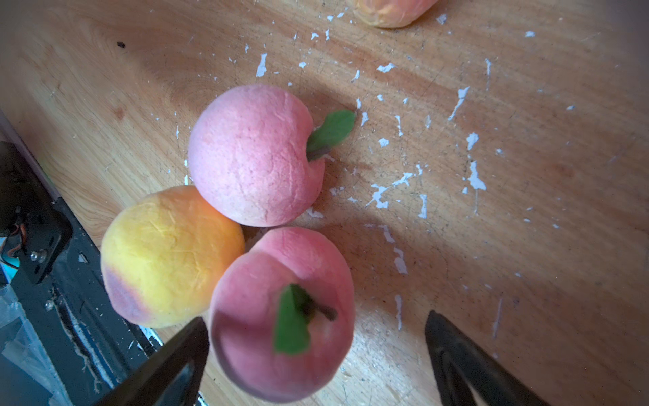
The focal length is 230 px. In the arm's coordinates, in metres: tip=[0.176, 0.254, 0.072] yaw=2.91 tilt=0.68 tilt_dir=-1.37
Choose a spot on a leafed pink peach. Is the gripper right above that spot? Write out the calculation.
Leafed pink peach: at (281, 316)
Where the gripper would land: (319, 327)
Offset right in the picture ≈ -0.010 m
Offset up in the picture ≈ 0.008 m
Picture right, in the arm's axes = (cos(yaw), sin(yaw)) = (cos(2.91), sin(2.91)) = (-0.973, 0.230)
Picture up, in the arm's axes = (-sin(yaw), cos(yaw)) = (-0.230, -0.973)
Move = offset right × picture right + offset up × picture up = -0.010 × (-0.973, 0.230) + 0.008 × (-0.230, -0.973) = (0.008, -0.010) m
New position = tip + move = (0.176, 0.254) + (0.008, -0.010) = (0.184, 0.244) m
Distance to move = √(0.008² + (-0.010)²) = 0.013 m
Lined up (within 0.02 m)? 0.013 < 0.02, so yes
